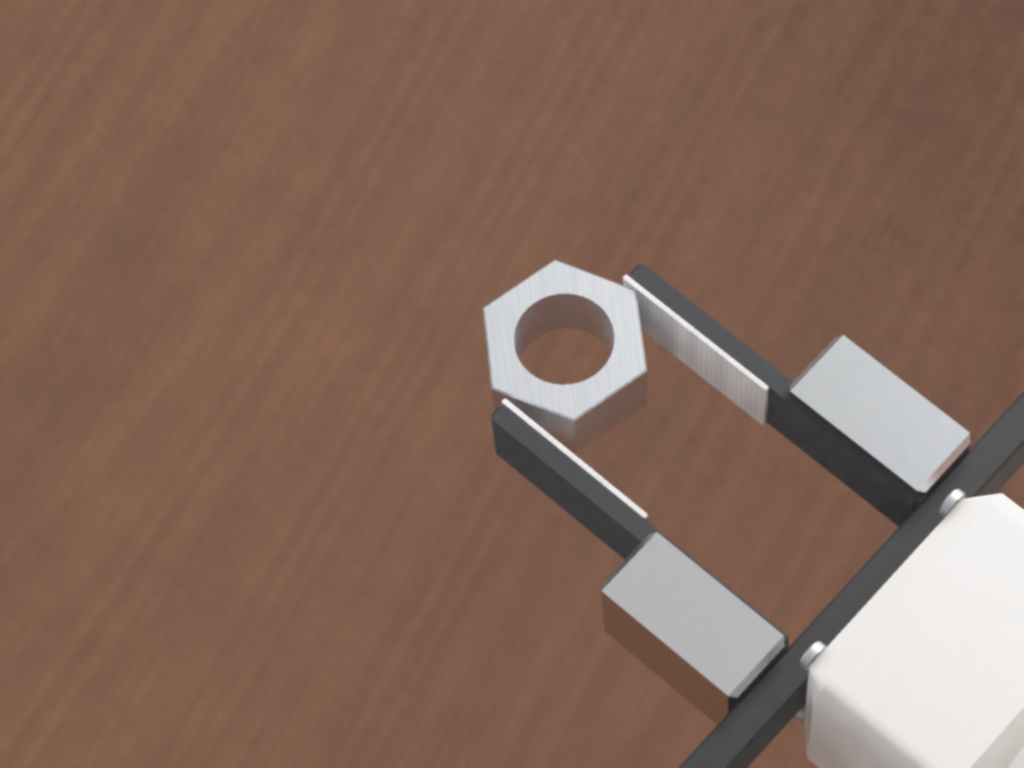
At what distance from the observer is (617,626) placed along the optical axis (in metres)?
0.529

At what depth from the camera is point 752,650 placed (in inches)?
20.27

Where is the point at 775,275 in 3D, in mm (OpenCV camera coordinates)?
(110, -45, 1366)

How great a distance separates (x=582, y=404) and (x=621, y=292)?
0.021 meters

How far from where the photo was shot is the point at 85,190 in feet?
4.552

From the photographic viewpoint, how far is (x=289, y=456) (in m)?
1.343

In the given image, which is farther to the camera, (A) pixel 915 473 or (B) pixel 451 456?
(B) pixel 451 456

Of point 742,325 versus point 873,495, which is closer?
point 873,495

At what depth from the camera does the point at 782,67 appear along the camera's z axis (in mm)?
1400

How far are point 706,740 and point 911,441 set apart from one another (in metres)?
0.060

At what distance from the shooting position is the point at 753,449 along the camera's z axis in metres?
1.339

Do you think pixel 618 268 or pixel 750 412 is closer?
pixel 750 412

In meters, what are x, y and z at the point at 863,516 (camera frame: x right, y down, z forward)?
(0.142, 0.054, 1.328)

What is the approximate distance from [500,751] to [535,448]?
0.776 meters

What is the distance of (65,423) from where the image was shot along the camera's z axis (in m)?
1.350

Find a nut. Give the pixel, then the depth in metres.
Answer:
(574, 308), 0.550 metres

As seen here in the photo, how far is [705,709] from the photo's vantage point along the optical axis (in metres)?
0.528

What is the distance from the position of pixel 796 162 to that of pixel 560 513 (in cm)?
18.5
